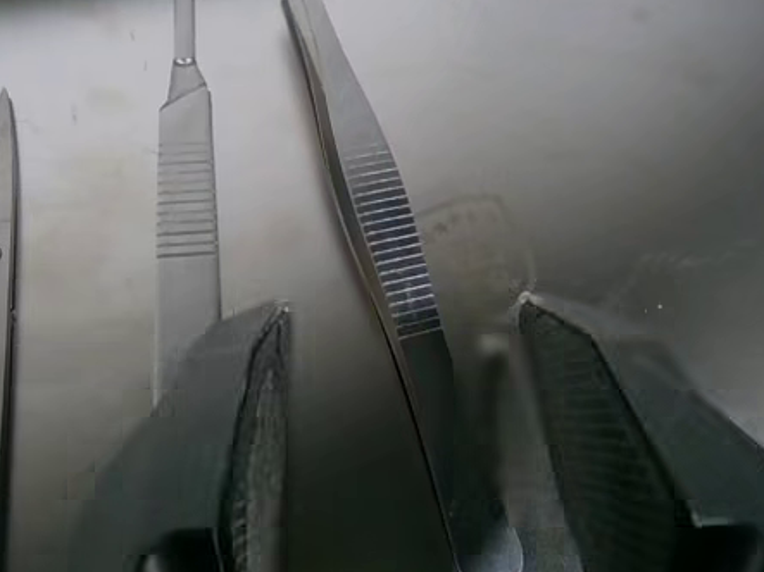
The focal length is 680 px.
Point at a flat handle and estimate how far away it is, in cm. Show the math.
Position in the image: (187, 181)
Endpoints: (157, 183), (214, 183)
Size in the image = 214 - 157 = 57 px
True size: about 1.0 cm
Depth = focal length * true size / size in the image = 680 * 1.0 / 57 = 11.9 cm
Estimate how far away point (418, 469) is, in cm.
9.9
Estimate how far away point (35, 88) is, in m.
0.127
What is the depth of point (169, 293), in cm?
11.0
